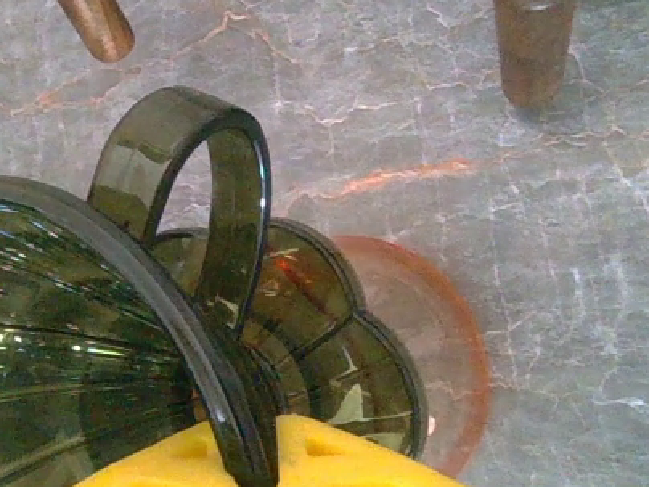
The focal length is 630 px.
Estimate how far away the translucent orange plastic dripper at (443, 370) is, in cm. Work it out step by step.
Physical span ≈ 8.4 cm
Endpoints: (390, 241), (476, 450)
Span in pixels = sqrt((476 - 390)^2 + (450 - 241)^2) = 226 px
Distance from the camera = focal length * physical span / span in pixels = 630 * 8.4 / 226 = 23.4 cm
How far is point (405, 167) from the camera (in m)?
0.25
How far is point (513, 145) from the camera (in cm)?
23.2
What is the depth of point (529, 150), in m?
0.23
